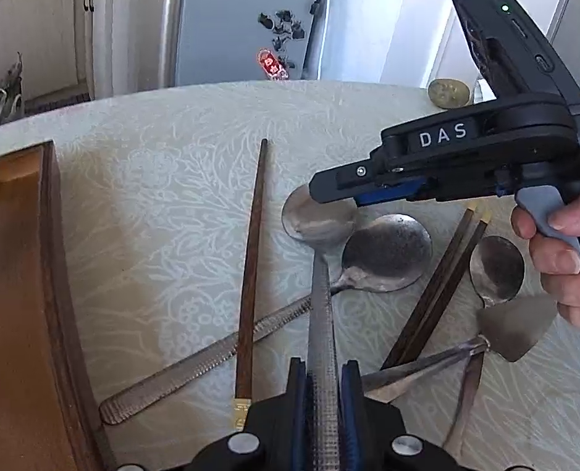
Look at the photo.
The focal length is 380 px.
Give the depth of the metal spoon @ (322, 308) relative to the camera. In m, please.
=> 0.16 m
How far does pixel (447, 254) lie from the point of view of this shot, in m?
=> 0.23 m
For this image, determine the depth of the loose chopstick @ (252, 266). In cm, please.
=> 20 cm
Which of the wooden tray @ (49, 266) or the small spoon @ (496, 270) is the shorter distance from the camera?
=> The wooden tray
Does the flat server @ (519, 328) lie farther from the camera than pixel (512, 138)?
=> Yes
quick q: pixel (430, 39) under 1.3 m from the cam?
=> Yes
